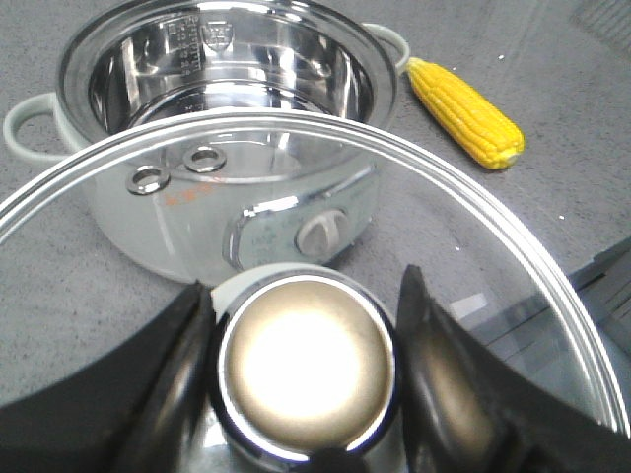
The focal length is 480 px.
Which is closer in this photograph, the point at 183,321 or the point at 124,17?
the point at 183,321

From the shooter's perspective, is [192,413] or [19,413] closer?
[19,413]

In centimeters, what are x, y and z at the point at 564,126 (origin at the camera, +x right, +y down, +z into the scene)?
(29.1, -10.3, 57.2)

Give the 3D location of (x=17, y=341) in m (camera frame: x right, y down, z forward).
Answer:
(-0.212, 0.090, 0.346)

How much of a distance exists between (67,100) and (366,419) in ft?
0.98

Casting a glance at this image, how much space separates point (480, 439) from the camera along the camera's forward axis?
0.248 feet

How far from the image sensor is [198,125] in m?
0.20

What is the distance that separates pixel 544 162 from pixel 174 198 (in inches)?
16.23

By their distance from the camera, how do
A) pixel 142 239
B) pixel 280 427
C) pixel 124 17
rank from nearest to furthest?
1. pixel 280 427
2. pixel 142 239
3. pixel 124 17

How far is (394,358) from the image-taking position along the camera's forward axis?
0.348 feet

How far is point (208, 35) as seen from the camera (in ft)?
1.44

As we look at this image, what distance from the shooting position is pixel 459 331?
3.73 inches

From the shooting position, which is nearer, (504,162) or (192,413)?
(192,413)

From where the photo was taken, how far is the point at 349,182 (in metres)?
0.31

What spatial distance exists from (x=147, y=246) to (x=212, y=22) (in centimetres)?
21.7

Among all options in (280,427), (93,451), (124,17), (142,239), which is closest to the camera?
(93,451)

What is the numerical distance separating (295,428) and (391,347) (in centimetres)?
2.7

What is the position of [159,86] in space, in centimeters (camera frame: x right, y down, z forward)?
(-14.2, -11.6, 43.8)

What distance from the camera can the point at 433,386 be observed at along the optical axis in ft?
0.30

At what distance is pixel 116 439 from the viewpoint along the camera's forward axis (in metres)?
0.07

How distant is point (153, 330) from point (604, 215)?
1.649 ft

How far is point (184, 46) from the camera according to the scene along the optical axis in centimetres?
43.4
